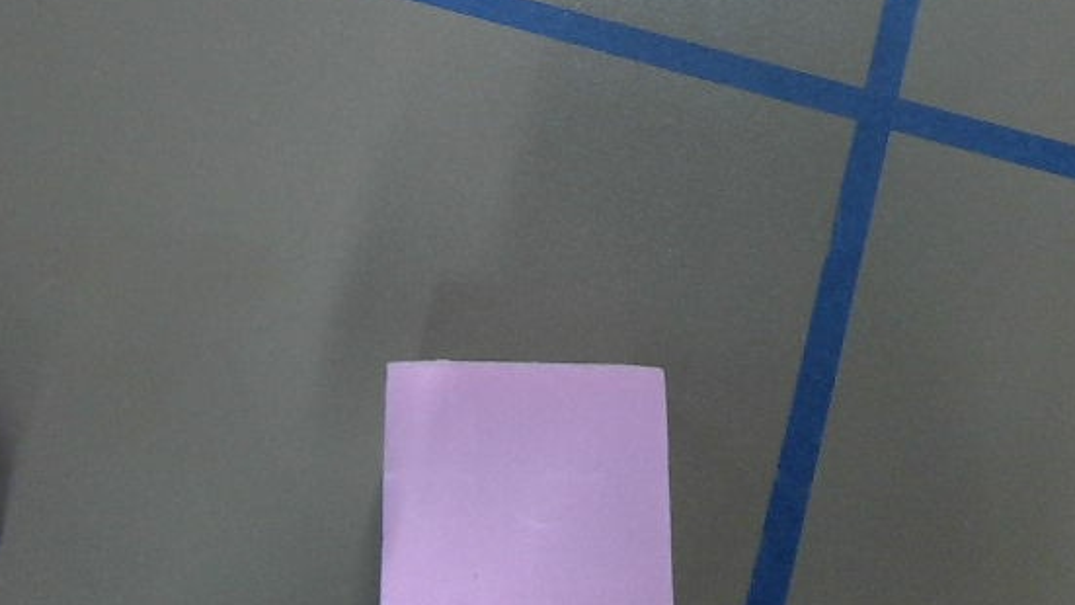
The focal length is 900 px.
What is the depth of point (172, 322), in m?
0.259
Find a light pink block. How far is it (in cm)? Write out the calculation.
Pixel: (527, 471)
Edges: (385, 509), (668, 509)
Size in the image = 668 - 385 = 283 px
True size ≈ 5.9 cm
Depth = focal length · true size / size in the image = 900 · 5.9 / 283 = 18.8 cm
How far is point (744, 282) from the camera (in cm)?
25.8
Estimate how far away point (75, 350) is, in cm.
25.8
